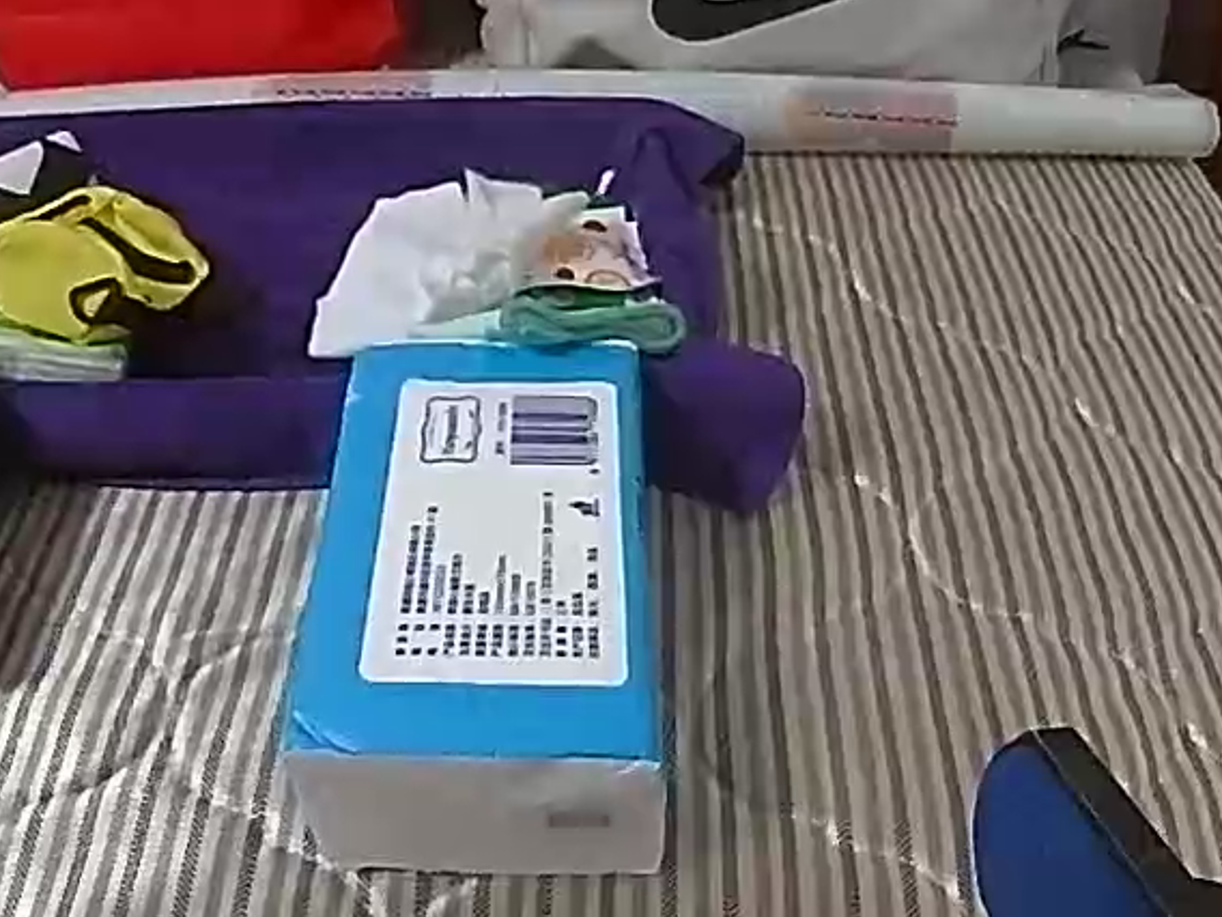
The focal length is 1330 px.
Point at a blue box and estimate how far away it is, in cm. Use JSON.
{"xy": [467, 722], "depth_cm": 30.0}
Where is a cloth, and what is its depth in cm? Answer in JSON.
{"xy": [229, 401], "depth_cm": 44.0}
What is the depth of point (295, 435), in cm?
44.0
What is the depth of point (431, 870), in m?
0.326
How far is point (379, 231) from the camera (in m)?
0.486
